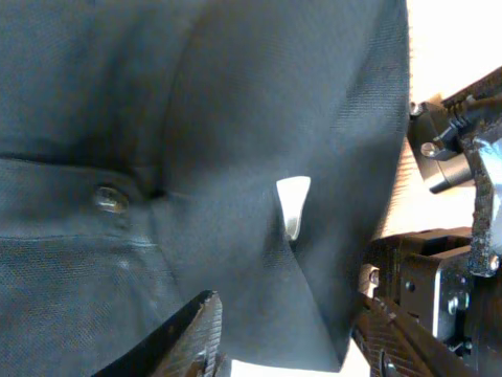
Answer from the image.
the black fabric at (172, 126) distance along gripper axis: 9.6 centimeters
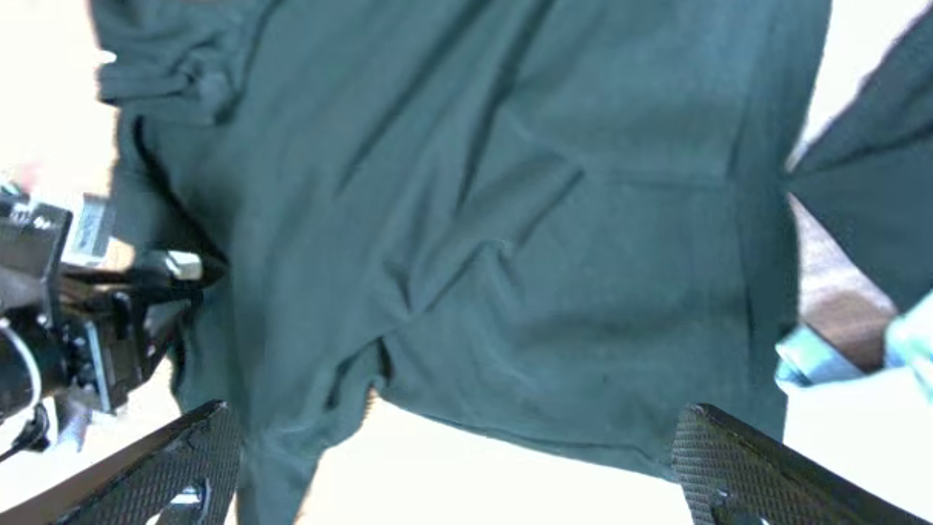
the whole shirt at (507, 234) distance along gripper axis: 19.6 centimeters
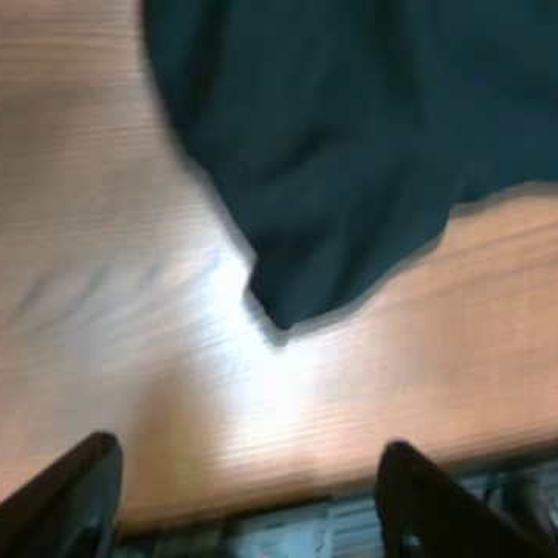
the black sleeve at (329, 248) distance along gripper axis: 20.6 centimeters
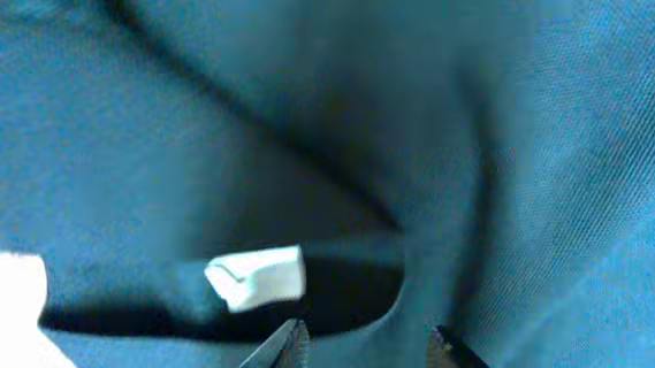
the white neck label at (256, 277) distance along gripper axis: 3.5 centimeters
